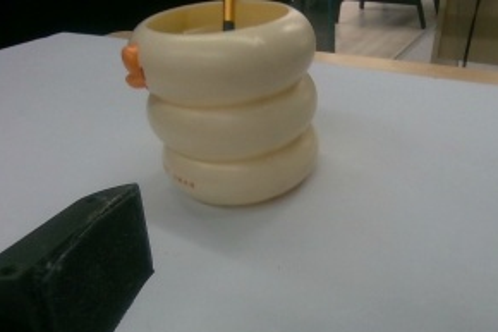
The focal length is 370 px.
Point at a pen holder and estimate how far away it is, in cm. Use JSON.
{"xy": [232, 98], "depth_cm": 18.5}
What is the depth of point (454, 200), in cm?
22.5
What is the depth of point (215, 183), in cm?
21.5
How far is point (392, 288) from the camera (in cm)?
17.6
